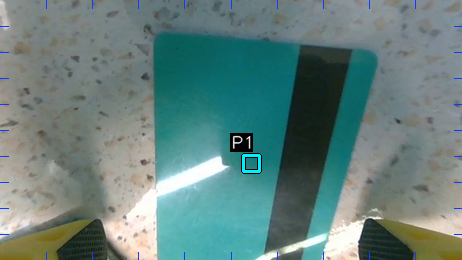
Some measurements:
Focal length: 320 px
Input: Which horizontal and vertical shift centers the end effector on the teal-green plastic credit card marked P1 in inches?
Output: 0.2 inches to the right and 0.8 inches up should do it.
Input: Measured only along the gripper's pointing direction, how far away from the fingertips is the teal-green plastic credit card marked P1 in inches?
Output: Something like 0.3 inches.
